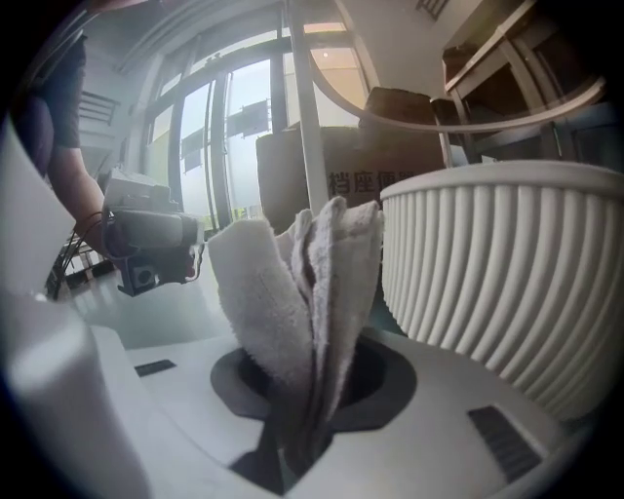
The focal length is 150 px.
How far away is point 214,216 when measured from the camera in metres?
1.52

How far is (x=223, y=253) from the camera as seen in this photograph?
2.55 inches

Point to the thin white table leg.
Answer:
(309, 137)

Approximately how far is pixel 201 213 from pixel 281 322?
2052 mm

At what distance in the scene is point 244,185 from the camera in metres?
1.45

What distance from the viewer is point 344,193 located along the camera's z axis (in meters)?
0.48

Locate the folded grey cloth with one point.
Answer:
[293,303]

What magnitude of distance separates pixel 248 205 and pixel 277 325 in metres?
1.68

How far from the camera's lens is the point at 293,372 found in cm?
6.5

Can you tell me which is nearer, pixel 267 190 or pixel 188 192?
pixel 267 190

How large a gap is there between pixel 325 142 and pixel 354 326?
54.8 centimetres

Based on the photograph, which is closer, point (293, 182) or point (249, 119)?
point (293, 182)

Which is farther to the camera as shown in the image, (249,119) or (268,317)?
(249,119)

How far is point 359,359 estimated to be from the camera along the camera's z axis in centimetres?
7.0

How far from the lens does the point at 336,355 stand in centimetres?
6.8

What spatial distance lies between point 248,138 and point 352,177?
155.8 centimetres

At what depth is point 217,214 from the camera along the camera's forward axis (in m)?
1.52

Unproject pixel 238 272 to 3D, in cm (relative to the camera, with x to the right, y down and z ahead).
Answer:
(-3.6, 1.1, 6.4)

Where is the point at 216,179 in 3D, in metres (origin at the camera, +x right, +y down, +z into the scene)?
(-1.116, -0.792, 1.419)
